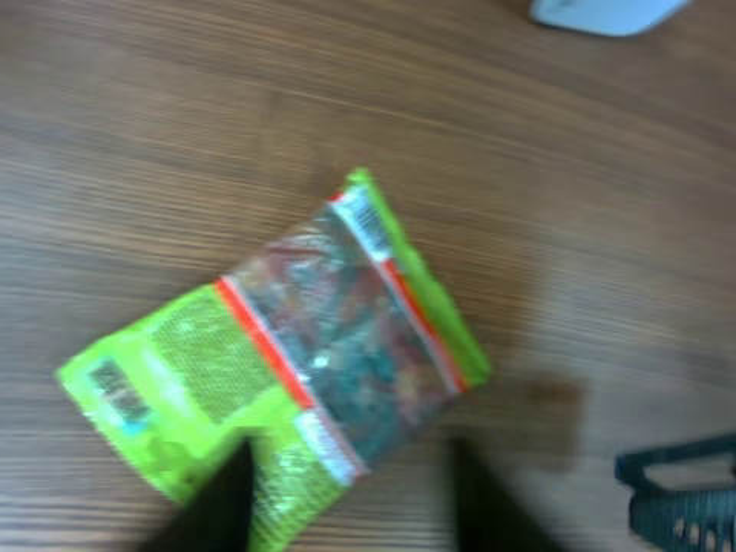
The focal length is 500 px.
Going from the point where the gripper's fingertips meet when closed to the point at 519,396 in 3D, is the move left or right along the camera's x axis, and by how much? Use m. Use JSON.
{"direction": "right", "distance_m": 0.098}

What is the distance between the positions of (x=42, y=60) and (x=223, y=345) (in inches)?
6.30

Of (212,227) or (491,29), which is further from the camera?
(491,29)

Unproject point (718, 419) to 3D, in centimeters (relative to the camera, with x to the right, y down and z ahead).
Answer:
(25.9, 10.6, 36.9)

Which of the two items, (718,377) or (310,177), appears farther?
(718,377)

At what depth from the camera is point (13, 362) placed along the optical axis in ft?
0.75

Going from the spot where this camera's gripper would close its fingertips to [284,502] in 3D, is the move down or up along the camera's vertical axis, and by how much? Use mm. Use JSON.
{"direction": "down", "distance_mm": 83}

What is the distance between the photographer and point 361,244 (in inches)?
9.93

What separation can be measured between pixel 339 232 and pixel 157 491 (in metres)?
0.16

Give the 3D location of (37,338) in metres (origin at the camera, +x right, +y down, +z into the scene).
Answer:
(-0.157, 0.029, 0.231)

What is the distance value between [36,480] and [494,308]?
26.0 centimetres

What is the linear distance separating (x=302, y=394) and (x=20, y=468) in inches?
5.37

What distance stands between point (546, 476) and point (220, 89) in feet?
1.00

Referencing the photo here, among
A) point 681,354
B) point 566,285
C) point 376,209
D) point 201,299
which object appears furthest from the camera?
point 681,354

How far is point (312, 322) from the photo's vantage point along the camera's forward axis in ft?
0.82

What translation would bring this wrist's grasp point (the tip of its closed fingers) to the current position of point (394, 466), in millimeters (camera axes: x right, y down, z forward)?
(18, 77, 193)

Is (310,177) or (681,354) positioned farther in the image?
(681,354)

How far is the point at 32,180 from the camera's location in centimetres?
23.0

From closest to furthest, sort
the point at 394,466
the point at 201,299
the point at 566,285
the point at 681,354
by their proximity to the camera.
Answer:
the point at 201,299, the point at 394,466, the point at 566,285, the point at 681,354

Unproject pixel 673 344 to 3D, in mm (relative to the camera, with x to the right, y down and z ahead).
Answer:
(217, 48, 355)

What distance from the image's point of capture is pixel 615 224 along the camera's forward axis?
0.34m

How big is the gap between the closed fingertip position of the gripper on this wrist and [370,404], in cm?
16.8

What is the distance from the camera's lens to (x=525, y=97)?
0.31 m

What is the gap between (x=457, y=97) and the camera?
0.30m

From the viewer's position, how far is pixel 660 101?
34.8 centimetres

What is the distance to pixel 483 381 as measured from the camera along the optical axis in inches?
12.00

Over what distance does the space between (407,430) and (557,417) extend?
0.378ft
